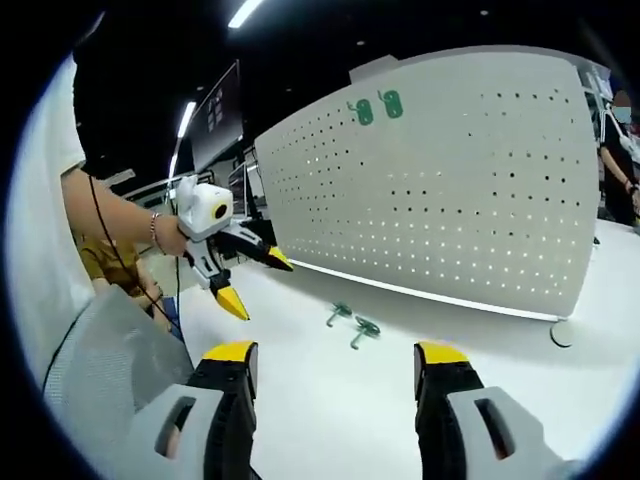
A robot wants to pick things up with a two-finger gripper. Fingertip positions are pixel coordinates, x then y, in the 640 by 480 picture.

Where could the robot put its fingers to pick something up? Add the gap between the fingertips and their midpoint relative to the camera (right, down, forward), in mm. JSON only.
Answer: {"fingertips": [[353, 346], [370, 320]], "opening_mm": 57, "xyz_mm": [44, 124, 284]}

